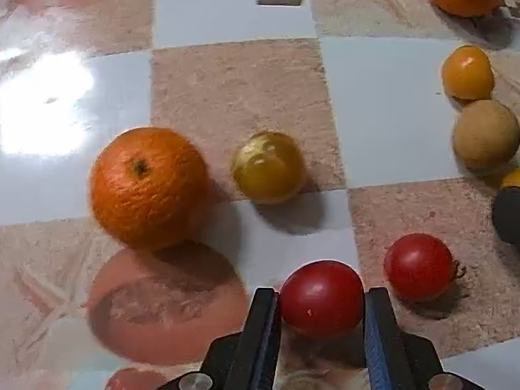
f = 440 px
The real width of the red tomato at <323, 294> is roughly 0.023 m.
